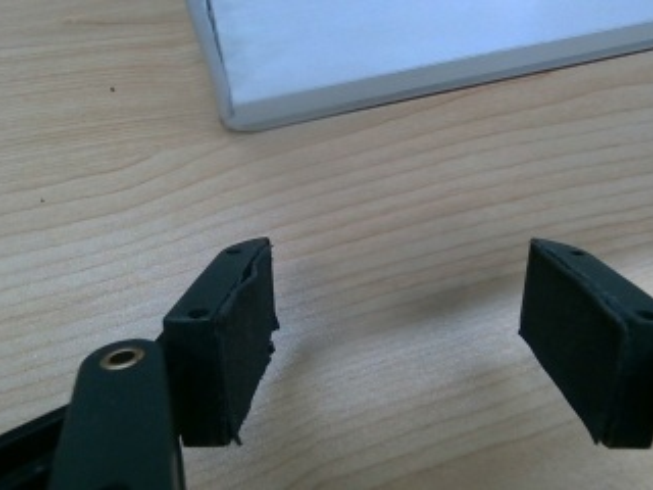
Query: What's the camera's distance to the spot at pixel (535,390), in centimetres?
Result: It's about 10.9 cm away.
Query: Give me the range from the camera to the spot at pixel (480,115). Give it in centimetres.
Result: I'd say 16.2 cm.
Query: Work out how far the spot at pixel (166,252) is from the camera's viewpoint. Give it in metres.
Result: Depth: 0.138 m.
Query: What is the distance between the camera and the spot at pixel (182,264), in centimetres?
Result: 13.5 cm from the camera.
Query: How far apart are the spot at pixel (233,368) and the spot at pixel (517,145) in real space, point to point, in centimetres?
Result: That's roughly 12.7 cm.
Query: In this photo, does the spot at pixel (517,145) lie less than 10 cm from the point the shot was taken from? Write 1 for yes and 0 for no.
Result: 0
